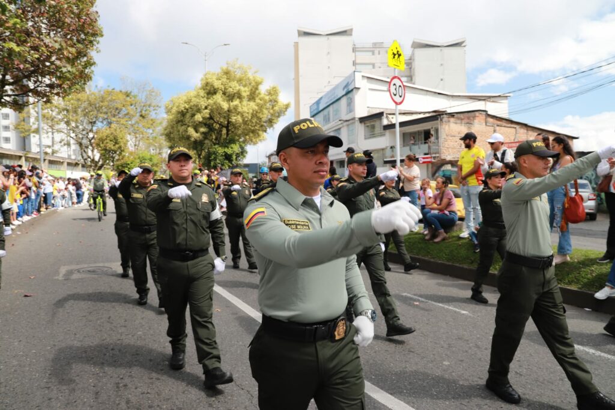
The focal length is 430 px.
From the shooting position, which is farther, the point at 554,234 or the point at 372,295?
the point at 554,234

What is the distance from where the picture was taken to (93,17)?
9.94 meters

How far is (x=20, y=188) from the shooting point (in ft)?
53.4

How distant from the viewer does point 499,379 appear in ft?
11.6

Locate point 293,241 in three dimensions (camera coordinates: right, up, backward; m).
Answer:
(-0.05, -0.14, -1.58)

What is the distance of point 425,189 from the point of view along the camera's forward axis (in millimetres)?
11922

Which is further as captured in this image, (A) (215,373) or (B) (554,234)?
(B) (554,234)

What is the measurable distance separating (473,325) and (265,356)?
4060 millimetres

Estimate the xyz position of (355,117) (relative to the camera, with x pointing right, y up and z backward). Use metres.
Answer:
(5.22, 9.40, -46.31)

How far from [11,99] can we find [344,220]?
11.7 metres

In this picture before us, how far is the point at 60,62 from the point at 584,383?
34.7 ft

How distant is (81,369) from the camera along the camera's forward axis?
13.5ft

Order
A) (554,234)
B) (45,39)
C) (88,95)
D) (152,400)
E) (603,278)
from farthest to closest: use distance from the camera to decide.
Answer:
(88,95)
(554,234)
(45,39)
(603,278)
(152,400)

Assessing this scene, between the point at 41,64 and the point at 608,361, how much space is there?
1095 centimetres

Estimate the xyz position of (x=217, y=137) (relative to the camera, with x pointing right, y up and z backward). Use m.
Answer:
(-6.80, 5.14, -32.50)

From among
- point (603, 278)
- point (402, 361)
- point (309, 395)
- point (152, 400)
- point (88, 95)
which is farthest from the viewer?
point (88, 95)

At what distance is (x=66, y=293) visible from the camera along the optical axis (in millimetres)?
6883

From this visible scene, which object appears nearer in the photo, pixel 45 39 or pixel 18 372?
pixel 18 372

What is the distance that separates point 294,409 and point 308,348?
30cm

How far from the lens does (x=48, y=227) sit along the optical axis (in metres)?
17.0

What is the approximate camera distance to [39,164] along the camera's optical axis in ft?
165

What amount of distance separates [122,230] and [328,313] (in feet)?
23.5

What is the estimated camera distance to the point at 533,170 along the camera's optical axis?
140 inches
